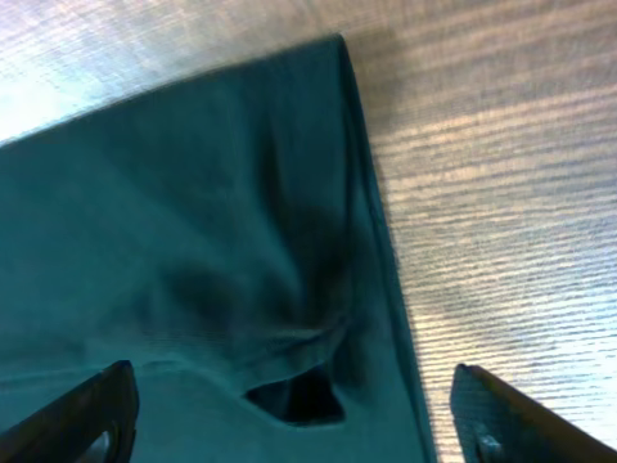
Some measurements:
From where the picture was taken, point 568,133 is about 0.121 m away.
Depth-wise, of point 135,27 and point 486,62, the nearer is point 486,62.
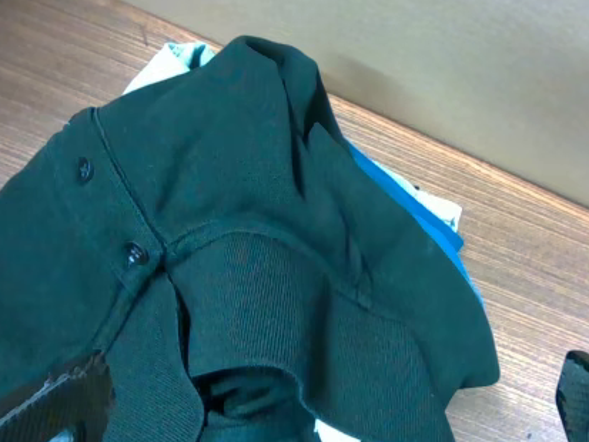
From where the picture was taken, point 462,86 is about 0.337 m away.
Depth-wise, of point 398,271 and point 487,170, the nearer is point 398,271.
